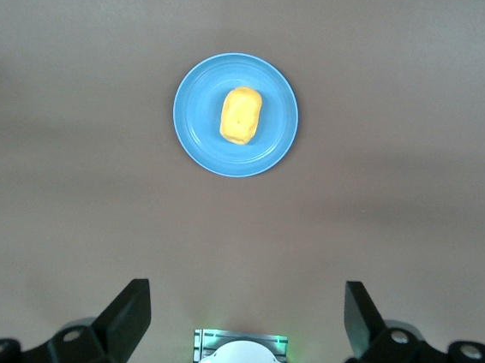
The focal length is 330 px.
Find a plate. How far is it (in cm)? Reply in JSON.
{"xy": [203, 89], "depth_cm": 53.4}
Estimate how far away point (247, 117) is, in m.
0.502
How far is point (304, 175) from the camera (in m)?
0.583
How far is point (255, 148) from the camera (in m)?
0.564
